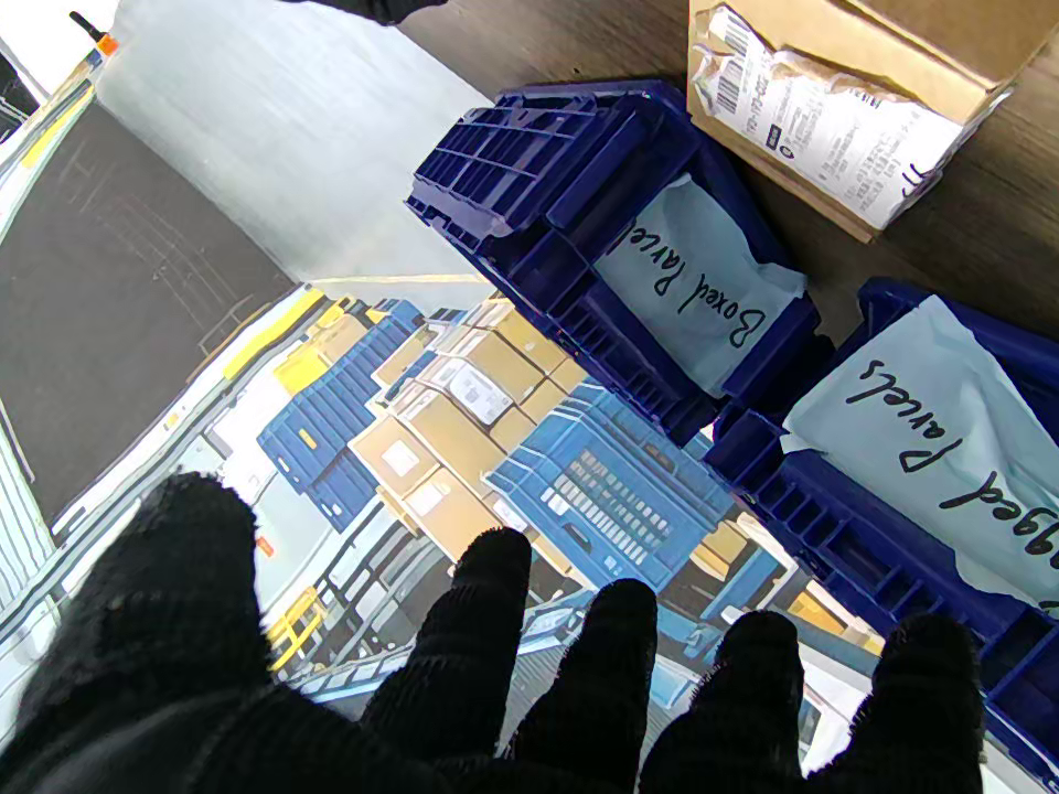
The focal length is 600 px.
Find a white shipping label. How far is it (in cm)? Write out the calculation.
Pixel: (852, 133)
Edges: (703, 65), (931, 183)
Size in the image = √((931 − 703)² + (183 − 65)²) = 257 px
Actual size ≈ 9.6 cm
Distance from the camera = focal length × actual size ÷ size in the image = 600 × 9.6 ÷ 257 = 22.4 cm
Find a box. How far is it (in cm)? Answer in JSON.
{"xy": [915, 56], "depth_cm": 16.7}
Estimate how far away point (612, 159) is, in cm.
31.3
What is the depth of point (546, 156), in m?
0.351
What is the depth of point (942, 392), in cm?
27.7
